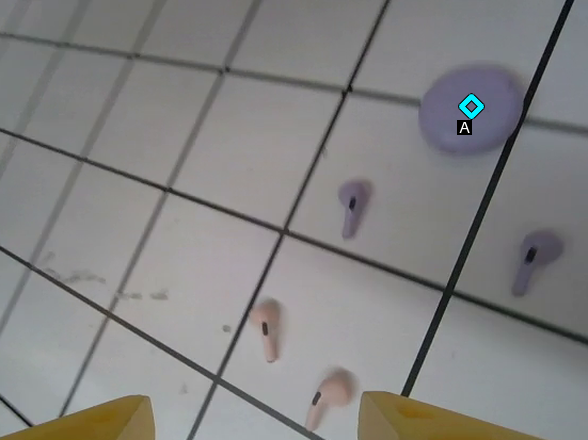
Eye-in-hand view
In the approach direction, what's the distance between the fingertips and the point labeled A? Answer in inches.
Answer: approximately 6.4 in
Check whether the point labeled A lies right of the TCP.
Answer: yes
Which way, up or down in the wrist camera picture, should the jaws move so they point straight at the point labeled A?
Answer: up
